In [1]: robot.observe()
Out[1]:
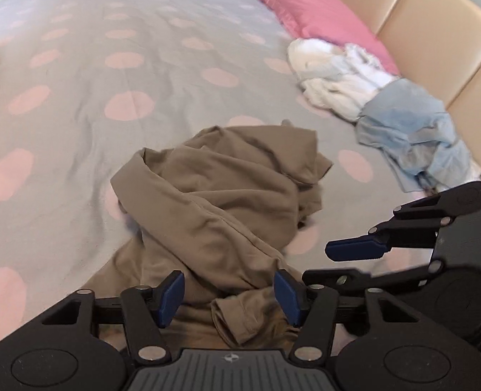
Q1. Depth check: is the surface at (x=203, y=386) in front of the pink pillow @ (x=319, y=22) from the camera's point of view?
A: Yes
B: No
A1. A

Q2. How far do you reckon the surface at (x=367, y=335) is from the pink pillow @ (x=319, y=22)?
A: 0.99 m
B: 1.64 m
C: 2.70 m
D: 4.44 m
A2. A

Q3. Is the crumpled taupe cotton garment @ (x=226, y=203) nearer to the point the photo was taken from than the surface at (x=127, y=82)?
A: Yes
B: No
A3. A

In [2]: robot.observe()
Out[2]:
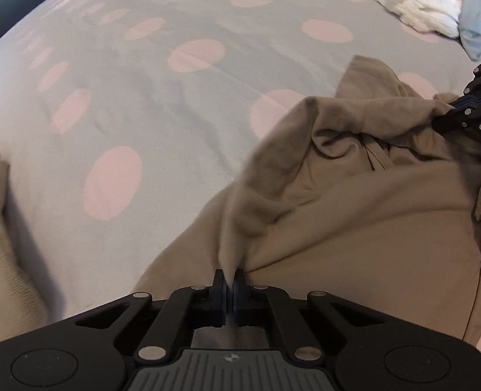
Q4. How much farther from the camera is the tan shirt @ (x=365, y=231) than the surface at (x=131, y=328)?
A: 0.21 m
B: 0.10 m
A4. B

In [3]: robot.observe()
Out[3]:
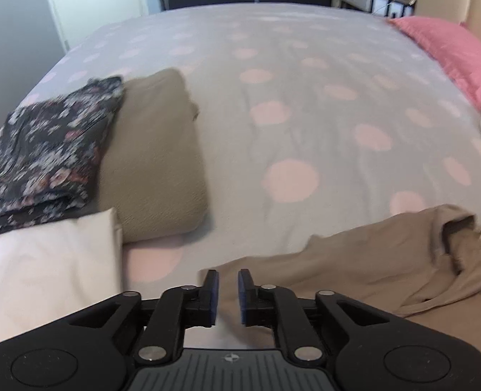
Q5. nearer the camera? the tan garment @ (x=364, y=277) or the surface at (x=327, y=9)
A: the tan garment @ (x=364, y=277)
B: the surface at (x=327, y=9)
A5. A

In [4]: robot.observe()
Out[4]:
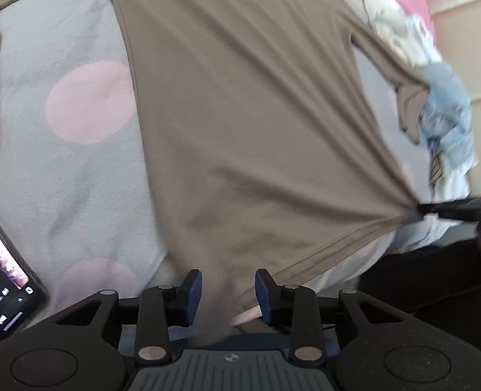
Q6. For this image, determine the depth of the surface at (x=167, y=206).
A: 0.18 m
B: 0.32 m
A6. A

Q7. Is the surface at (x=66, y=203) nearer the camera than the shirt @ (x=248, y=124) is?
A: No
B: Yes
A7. B

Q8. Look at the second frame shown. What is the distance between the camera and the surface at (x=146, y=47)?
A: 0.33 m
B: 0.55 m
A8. A

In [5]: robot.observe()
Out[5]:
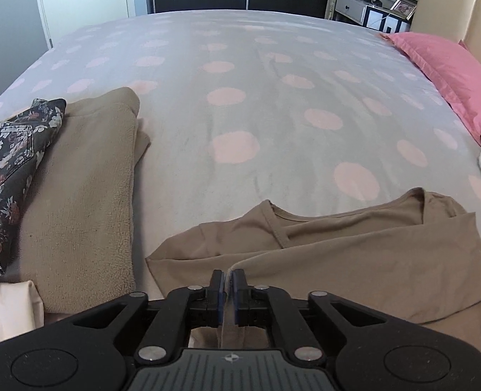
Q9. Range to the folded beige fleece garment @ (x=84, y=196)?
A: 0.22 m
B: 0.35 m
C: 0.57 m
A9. A

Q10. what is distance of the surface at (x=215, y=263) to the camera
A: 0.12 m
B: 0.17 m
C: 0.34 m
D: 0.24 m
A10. D

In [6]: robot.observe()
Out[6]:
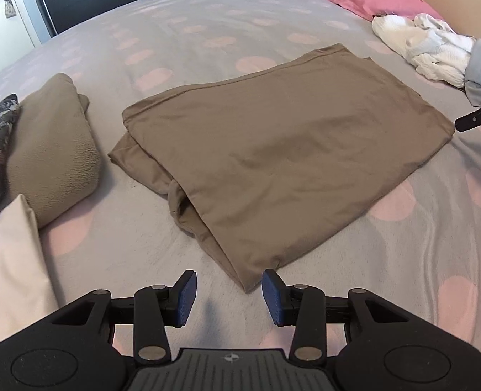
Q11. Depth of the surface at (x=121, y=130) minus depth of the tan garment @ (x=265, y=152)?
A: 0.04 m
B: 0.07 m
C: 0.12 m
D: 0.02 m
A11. B

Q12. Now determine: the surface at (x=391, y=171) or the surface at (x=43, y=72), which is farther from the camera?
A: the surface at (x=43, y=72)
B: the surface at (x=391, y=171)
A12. A

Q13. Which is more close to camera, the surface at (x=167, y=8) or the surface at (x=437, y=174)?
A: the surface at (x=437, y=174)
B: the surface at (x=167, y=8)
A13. A

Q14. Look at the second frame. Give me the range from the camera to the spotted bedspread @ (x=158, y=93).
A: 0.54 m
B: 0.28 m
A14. B

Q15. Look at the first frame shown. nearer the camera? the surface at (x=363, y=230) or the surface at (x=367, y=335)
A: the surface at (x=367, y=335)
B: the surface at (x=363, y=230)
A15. A

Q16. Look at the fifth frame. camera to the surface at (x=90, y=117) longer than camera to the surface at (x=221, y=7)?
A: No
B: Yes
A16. A

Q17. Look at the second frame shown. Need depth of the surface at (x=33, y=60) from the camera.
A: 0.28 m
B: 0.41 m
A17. B

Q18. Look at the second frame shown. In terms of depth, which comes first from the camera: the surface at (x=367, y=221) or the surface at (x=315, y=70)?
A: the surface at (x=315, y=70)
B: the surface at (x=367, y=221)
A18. B

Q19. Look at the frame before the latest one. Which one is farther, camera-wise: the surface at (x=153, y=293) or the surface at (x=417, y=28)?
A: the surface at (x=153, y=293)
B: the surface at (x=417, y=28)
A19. B

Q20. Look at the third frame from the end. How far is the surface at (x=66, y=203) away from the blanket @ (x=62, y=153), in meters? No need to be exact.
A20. 0.03 m

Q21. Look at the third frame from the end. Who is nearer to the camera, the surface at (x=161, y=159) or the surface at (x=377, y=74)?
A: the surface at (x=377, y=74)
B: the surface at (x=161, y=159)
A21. B

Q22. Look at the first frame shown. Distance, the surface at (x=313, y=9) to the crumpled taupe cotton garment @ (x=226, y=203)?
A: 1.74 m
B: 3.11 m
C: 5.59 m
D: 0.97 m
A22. D

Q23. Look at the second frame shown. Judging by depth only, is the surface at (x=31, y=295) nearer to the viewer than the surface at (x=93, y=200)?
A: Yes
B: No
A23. A

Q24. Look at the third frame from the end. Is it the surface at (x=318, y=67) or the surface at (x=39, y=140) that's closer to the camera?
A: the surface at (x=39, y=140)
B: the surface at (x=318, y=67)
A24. A

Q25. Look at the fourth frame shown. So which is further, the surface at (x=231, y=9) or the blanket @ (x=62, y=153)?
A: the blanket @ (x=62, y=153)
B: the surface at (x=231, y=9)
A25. B

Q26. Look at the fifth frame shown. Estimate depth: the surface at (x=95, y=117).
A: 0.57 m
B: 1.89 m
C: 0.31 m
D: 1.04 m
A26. C

